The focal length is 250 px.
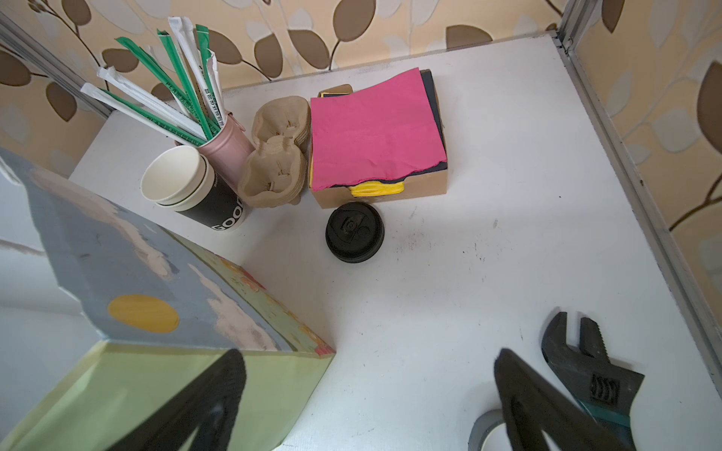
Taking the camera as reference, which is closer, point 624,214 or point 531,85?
point 624,214

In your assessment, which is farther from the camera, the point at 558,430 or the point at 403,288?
the point at 403,288

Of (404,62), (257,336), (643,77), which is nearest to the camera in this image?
(257,336)

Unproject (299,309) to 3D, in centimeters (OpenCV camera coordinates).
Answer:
(-9.9, 12.0, 35.8)

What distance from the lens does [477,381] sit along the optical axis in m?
0.284

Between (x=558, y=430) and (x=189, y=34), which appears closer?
(x=558, y=430)

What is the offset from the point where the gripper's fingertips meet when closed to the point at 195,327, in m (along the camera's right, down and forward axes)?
(-0.096, 0.006, 0.045)

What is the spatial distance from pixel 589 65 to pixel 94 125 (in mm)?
1244

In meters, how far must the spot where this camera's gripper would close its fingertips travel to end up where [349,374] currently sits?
0.254

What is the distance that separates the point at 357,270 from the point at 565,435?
12.15 inches

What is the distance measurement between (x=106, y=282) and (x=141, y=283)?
19mm

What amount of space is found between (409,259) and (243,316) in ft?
0.735

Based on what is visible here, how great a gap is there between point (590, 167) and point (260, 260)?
1.689 feet

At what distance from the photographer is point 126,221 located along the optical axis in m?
0.199

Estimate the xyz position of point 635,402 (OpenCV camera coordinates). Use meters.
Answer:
(0.264, 0.171, 0.251)

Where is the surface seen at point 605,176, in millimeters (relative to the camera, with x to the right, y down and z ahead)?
(332, -57, 357)

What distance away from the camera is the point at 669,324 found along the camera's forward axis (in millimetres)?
273

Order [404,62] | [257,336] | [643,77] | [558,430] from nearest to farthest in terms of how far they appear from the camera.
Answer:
1. [558,430]
2. [257,336]
3. [643,77]
4. [404,62]

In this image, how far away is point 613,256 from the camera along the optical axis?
0.311 m

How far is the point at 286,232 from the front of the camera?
419 mm

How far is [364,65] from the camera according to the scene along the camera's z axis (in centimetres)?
60.2

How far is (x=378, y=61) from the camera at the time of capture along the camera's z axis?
1.959ft

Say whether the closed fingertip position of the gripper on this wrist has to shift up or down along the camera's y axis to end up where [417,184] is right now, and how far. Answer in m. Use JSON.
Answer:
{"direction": "up", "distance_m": 0.098}

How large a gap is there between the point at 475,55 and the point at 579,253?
16.13 inches

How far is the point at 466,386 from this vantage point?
28.4 centimetres

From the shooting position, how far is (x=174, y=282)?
0.539ft

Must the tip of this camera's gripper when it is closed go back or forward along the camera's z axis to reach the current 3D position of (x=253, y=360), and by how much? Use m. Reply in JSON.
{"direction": "forward", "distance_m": 0.075}
